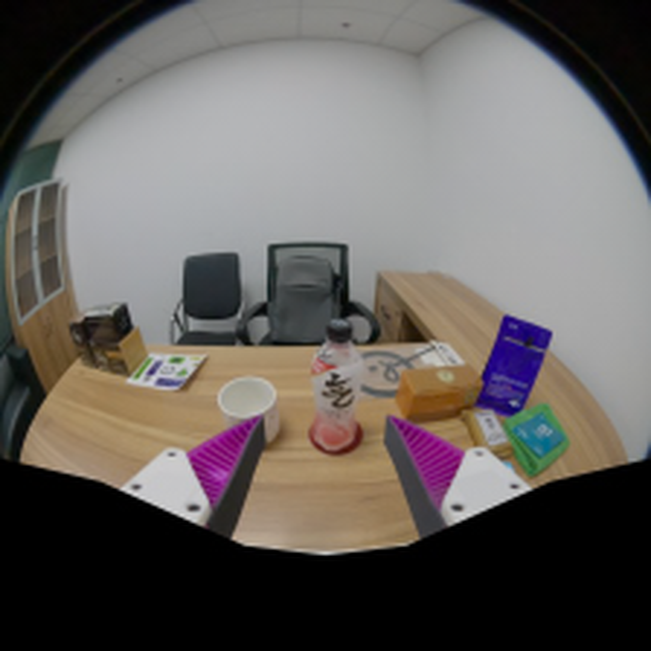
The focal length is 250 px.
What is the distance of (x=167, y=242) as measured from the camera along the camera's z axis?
1.462 meters

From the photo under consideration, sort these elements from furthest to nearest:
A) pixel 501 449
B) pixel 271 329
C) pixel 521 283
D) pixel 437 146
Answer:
1. pixel 437 146
2. pixel 271 329
3. pixel 521 283
4. pixel 501 449

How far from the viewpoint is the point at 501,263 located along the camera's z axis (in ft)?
3.020

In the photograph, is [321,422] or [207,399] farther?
[207,399]

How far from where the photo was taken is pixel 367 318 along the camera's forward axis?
1.143 m

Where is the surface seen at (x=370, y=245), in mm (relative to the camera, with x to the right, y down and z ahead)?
(299, -531, 1637)

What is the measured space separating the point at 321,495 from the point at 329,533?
0.063 meters

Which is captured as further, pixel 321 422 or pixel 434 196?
pixel 434 196

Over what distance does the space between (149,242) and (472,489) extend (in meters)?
2.017

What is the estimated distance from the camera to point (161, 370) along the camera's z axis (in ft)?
1.714

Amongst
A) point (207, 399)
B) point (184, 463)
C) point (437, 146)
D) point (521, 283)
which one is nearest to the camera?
point (184, 463)

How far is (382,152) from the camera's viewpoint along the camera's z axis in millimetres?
1361

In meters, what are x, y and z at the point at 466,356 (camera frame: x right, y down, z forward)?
(0.382, 0.085, 0.614)

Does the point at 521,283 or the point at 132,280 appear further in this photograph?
the point at 132,280

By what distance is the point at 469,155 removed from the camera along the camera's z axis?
37.83 inches

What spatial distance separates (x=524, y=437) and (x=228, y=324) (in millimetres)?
1741

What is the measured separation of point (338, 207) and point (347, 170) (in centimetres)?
26.6

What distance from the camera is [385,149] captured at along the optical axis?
135.3 cm

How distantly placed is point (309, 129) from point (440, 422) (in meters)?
1.686

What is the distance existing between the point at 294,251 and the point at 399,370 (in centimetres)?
94.3

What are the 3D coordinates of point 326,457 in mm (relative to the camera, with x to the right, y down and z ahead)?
(1, 206, 356)

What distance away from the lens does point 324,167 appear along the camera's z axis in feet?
4.547

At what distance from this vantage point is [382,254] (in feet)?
5.483
